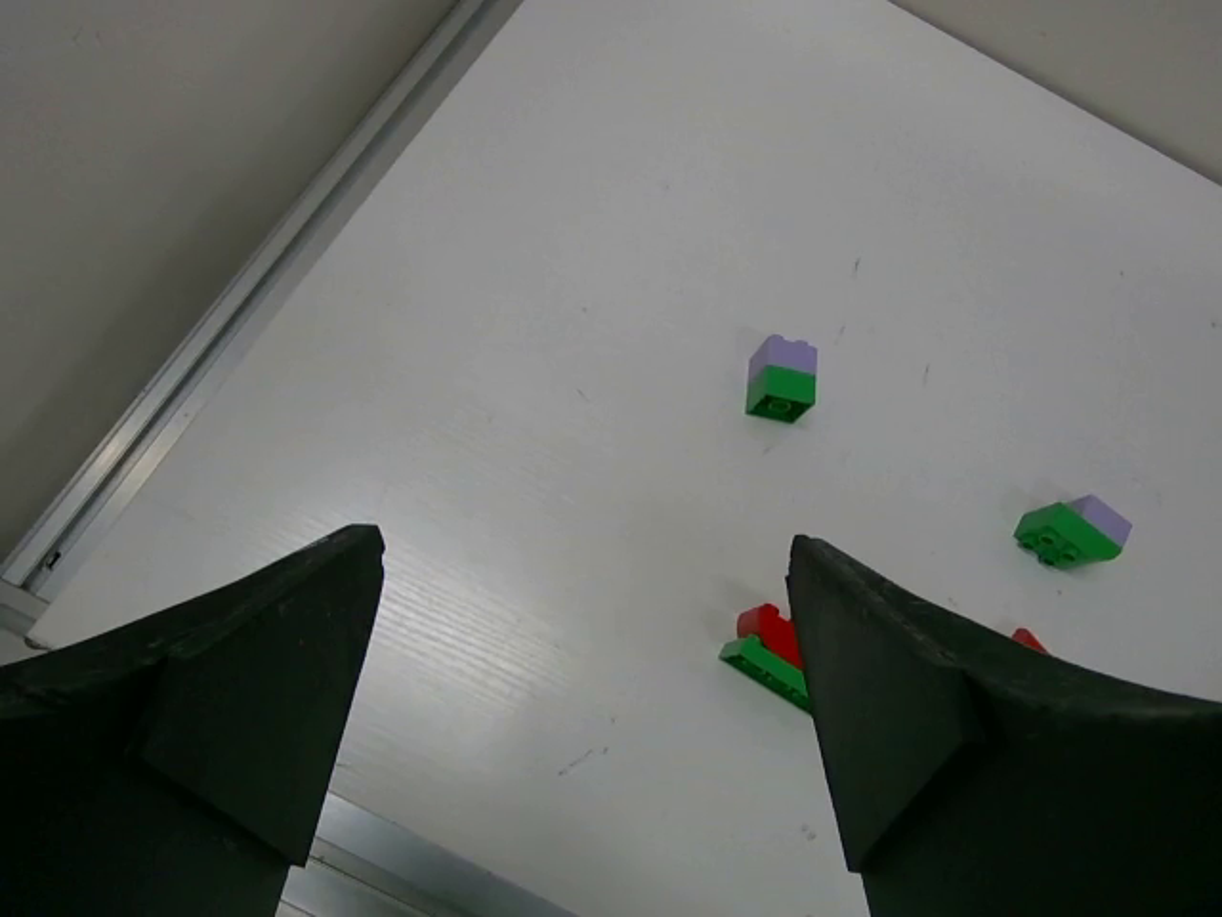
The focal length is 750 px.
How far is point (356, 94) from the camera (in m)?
0.504
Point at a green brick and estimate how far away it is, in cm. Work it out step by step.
Position in the image: (778, 392)
Edges: (748, 387), (814, 400)
Apparent span = sqrt((814 - 748)^2 + (400 - 387)^2) = 67 px
Physical span ≈ 3.9 cm
Depth = focal length * physical span / apparent span = 750 * 3.9 / 67 = 43.7 cm
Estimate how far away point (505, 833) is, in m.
0.362
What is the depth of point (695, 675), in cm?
40.3
